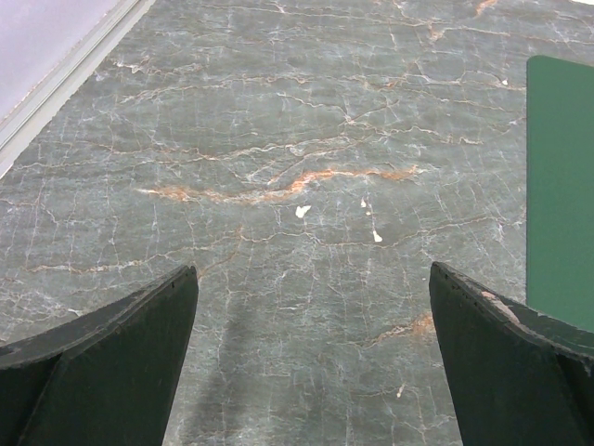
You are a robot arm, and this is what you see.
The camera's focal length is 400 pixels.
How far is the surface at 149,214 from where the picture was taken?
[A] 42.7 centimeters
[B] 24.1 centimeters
[B]
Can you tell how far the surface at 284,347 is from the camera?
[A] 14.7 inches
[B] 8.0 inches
[B]
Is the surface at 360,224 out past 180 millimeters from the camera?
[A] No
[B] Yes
[B]
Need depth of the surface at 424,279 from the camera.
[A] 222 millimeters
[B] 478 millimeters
[A]
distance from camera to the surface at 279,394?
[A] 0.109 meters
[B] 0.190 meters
[B]
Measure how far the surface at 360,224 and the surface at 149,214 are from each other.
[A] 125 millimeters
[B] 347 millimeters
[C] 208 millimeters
[A]
